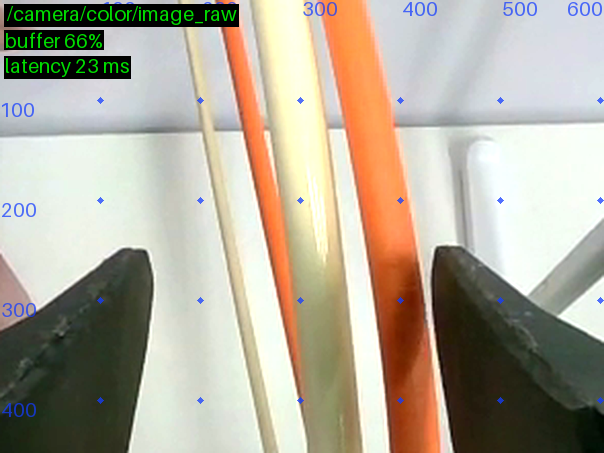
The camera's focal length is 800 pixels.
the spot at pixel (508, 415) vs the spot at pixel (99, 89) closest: the spot at pixel (508, 415)
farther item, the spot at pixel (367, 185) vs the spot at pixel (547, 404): the spot at pixel (367, 185)
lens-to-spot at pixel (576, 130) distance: 29.4 inches
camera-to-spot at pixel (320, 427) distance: 5.3 inches
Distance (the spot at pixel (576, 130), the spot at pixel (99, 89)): 17.3 inches
